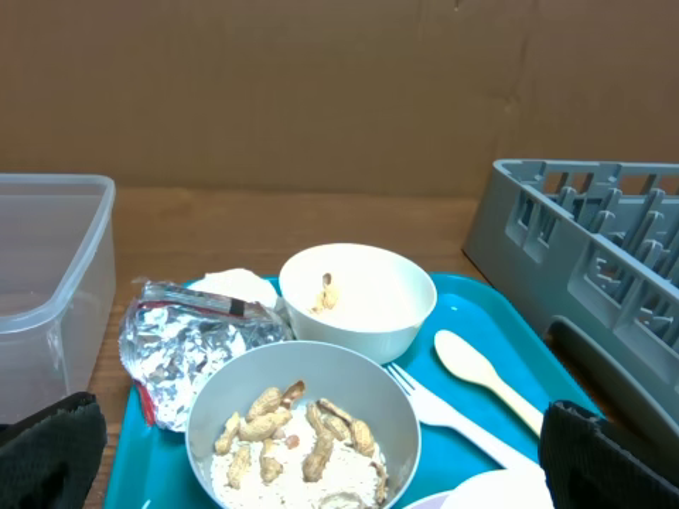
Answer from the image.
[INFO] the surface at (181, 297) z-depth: 10.9 inches
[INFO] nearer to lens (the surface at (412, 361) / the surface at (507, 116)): The surface at (412, 361)
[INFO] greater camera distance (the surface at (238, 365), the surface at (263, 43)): The surface at (263, 43)
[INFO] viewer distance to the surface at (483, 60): 22.5 inches
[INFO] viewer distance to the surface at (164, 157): 22.7 inches
